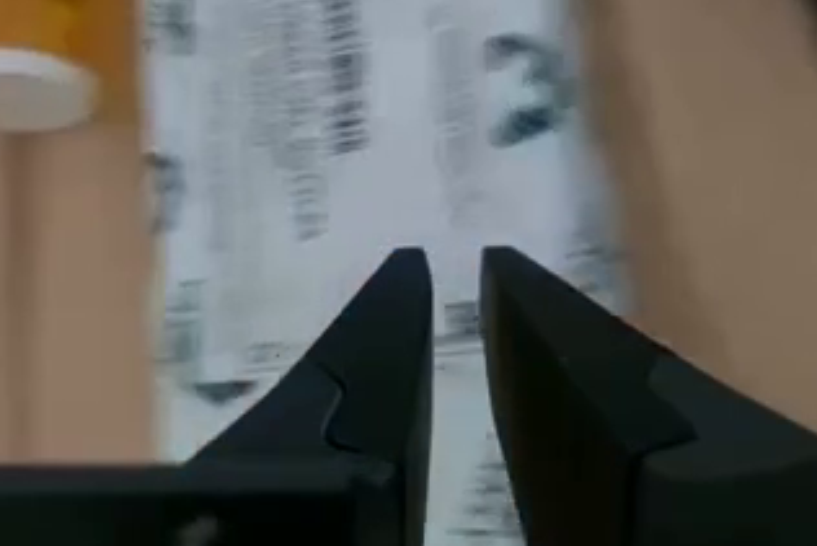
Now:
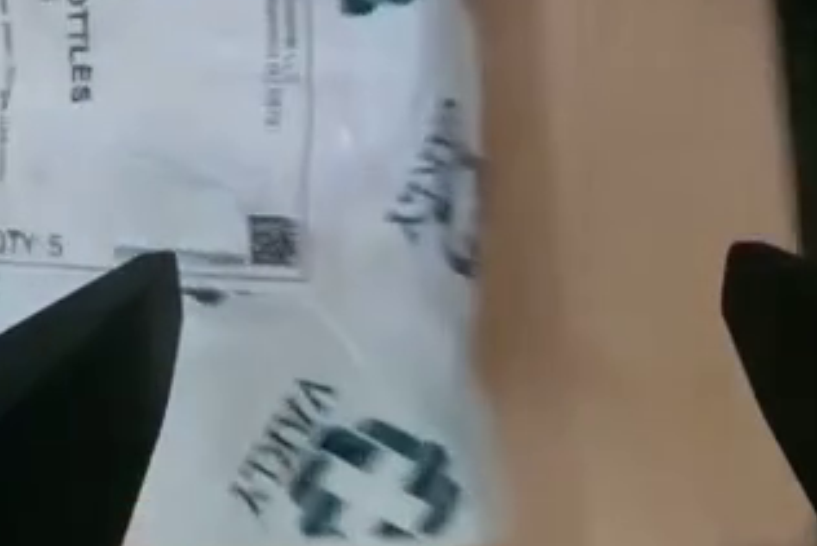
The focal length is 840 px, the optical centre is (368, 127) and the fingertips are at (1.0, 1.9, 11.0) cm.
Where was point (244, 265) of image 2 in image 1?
[439, 353]
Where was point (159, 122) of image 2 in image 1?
[368, 250]
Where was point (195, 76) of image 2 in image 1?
[392, 213]
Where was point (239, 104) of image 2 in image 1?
[429, 223]
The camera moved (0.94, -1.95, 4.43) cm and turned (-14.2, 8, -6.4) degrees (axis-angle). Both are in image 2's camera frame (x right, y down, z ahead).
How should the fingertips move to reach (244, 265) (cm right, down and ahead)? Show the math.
In image 1: (439, 353)
Lens distortion: small
Without the rotation = (439, 353) rotated by (14.2, -8, 6.4) degrees = (307, 139)
Parallax in y = 139 − 265 = -126 px
Pixels from centre = 139 − 127 = 12 px
Depth = (focal length × move down − pixels from centre × move ahead) / parallax = (840 × (-1.95) − 12 × 4.43) / (-126) = (-1638 − 53.16) / (-126) = -1691.16 / (-126) = 13.4 cm
Right of the camera = (x − centre x) × depth / focal length = (244 − 368) × 13.4 / 840 = -2.0 cm
Down from the camera = (y − centre y) × depth / focal length = (265 − 127) × 13.4 / 840 = 2.2 cm
From the fingertips = (right, down, depth) − fingertips = (-2.0, 2.2, 13.4) − (1.0, 1.9, 11.0) = (-3.0, 0.3, 2.4) cm
Is that point where the fingertips would close? no
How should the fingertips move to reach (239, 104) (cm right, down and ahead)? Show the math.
In image 1: (429, 223)
Lens distortion: small
Without the rotation = (429, 223) rotated by (14.2, -8, 6.4) degrees = (312, 13)
Parallax in y = 13 − 104 = -91 px
Pixels from centre = 13 − 127 = -114 px
Depth = (focal length × move down − pixels from centre × move ahead) / parallax = (840 × (-1.95) − (-114) × 4.43) / (-91) = (-1638 − (-505.02)) / (-91) = -1132.98 / (-91) = 12.5 cm
Right of the camera = (x − centre x) × depth / focal length = (239 − 368) × 12.5 / 840 = -1.9 cm
Down from the camera = (y − centre y) × depth / focal length = (104 − 127) × 12.5 / 840 = -0.3 cm
From the fingertips = (right, down, depth) − fingertips = (-1.9, -0.3, 12.5) − (1.0, 1.9, 11.0) = (-2.9, -2.2, 1.5) cm
Is that point where the fingertips would close? no
